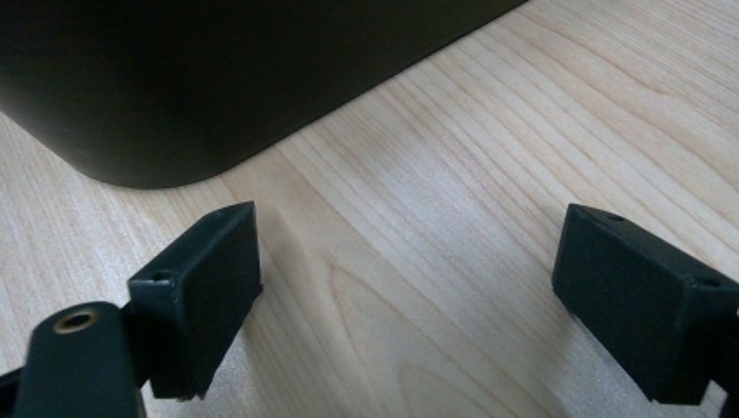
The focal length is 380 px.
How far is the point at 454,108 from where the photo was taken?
12.9cm

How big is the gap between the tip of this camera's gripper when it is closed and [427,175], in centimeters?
2.0

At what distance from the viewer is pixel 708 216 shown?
0.358 feet

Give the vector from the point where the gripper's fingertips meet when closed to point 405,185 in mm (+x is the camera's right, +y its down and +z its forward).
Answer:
(2, -14, 2)

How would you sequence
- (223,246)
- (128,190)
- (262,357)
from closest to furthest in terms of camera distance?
(223,246)
(262,357)
(128,190)

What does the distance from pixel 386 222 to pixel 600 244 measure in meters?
0.05

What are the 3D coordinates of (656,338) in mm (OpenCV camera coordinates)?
(47, 22, 62)

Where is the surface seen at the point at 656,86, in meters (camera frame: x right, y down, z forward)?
(0.102, -0.043, 0.133)

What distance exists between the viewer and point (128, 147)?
0.09 meters

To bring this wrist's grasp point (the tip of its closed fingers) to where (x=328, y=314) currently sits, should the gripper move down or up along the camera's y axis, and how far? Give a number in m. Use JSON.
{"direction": "down", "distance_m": 0.021}

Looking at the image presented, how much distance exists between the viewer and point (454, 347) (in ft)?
0.30

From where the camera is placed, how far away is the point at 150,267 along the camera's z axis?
6.1 cm

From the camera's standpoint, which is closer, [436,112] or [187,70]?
[187,70]

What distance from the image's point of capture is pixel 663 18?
0.15m

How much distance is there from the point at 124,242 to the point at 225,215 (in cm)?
4.7

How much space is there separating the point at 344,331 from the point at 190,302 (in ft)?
0.14

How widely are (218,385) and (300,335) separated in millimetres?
22

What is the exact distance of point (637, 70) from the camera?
13.7cm

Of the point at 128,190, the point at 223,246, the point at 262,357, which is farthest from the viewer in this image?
the point at 128,190

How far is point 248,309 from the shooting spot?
0.277 feet

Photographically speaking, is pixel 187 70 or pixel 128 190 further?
pixel 128 190

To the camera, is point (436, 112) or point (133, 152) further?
point (436, 112)

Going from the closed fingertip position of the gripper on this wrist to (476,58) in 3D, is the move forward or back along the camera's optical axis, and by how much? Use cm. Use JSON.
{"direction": "forward", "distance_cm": 2.8}

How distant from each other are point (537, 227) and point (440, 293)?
35 mm

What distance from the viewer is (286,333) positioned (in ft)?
0.31

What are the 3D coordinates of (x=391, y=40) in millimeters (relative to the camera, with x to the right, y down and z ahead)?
(7, -53, 119)

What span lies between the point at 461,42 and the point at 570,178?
0.07 meters
